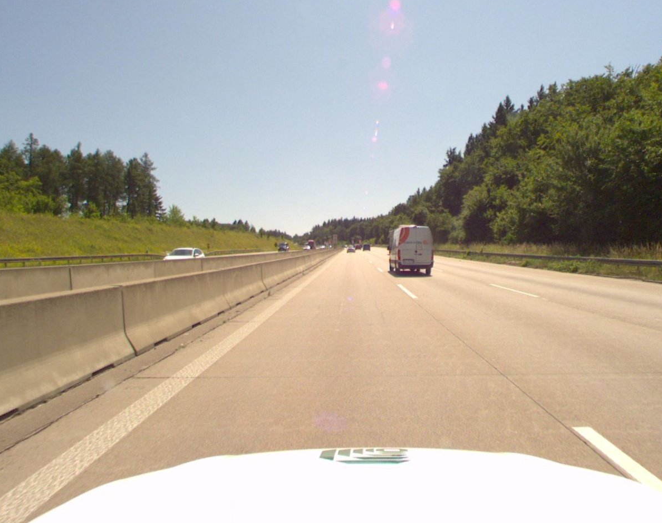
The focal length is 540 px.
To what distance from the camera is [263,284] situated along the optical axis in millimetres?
19654

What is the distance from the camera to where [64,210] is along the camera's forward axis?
6922 centimetres

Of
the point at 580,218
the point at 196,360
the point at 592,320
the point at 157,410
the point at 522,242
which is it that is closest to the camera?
the point at 157,410

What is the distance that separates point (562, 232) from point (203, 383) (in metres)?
43.2

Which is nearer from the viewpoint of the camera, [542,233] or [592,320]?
[592,320]

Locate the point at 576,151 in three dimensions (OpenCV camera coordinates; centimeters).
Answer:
(1677, -737, 3569)

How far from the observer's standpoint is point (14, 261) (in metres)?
37.9

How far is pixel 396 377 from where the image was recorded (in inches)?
255

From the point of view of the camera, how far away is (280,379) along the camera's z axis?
21.7 feet

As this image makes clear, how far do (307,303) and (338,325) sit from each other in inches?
188

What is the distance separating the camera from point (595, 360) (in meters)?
7.23

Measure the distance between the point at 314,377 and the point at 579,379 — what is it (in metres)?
3.16

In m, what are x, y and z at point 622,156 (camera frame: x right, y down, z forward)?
(20.36, -7.24, 36.53)

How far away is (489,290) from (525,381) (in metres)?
13.3

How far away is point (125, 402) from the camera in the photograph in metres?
5.77

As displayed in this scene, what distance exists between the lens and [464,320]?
11.6 meters

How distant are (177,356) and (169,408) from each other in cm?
284

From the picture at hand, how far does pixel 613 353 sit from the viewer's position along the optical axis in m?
7.74

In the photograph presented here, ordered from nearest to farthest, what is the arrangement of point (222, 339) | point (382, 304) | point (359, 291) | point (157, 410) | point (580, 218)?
point (157, 410) → point (222, 339) → point (382, 304) → point (359, 291) → point (580, 218)

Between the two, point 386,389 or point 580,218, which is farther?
point 580,218

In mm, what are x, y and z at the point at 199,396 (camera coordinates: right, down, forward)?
(-1393, 1428, 5960)

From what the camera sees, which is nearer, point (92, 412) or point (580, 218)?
point (92, 412)

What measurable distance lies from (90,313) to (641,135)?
111ft
